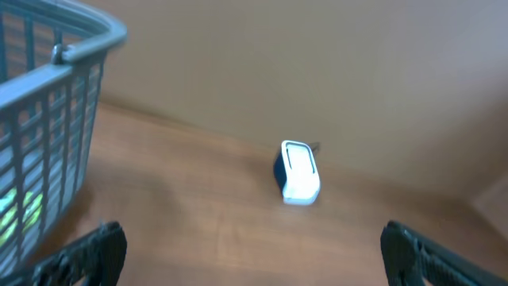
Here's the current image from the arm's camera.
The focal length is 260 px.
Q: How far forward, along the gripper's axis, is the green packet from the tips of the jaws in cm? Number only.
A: 14.0
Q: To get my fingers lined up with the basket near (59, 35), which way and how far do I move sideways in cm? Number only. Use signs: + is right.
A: -25.8
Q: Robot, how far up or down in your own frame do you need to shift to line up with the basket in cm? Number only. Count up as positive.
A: 5.3
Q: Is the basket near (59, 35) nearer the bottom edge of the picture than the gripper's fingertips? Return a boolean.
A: false
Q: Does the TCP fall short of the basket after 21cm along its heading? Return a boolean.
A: true
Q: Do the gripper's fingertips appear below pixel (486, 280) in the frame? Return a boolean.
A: false
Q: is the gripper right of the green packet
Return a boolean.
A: true
